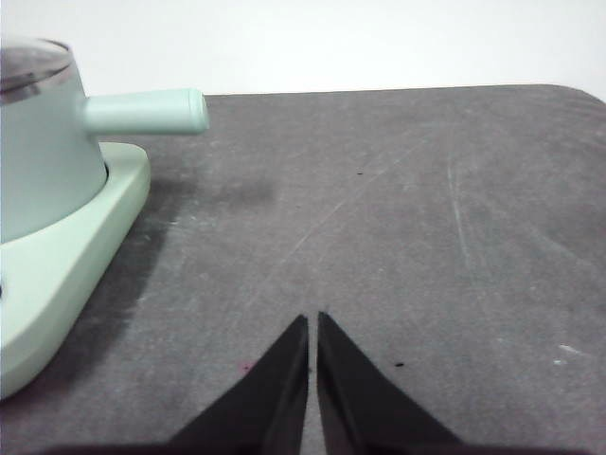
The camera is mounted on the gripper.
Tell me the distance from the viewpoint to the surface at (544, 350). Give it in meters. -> 0.257 meters
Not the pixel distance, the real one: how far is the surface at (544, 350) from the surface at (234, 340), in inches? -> 7.4 inches
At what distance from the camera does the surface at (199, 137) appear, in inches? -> 21.3 inches
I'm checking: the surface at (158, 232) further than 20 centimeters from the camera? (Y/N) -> Y
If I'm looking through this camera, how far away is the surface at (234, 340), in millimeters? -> 267 millimeters
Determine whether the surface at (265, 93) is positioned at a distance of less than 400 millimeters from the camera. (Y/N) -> N
